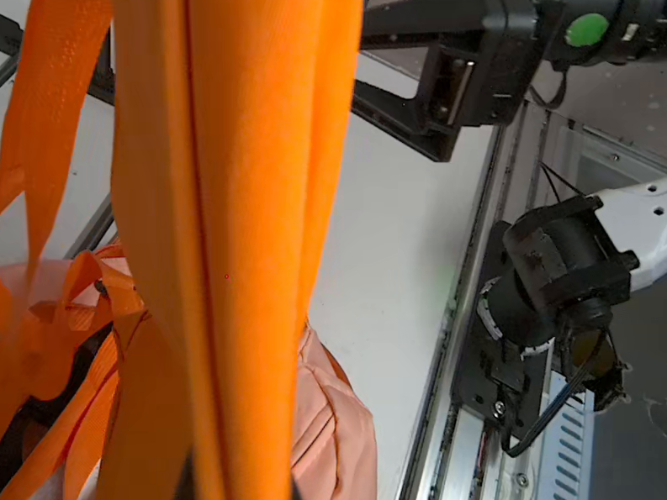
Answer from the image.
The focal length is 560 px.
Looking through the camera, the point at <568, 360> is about 0.592 m away.
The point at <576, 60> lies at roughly 0.250 m from the camera.
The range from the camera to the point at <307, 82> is 0.062 m.
